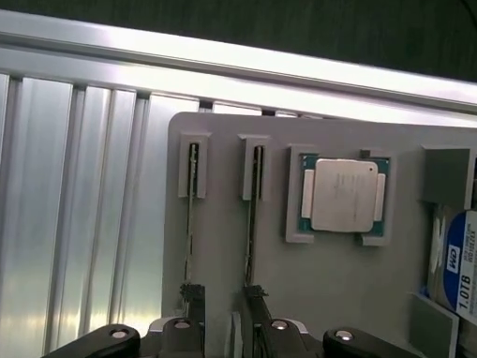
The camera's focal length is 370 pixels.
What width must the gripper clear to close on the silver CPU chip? The silver CPU chip has a width of 3.8 centimeters.
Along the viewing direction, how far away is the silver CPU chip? Judging by eye, the silver CPU chip is 21.6 centimeters from the camera.
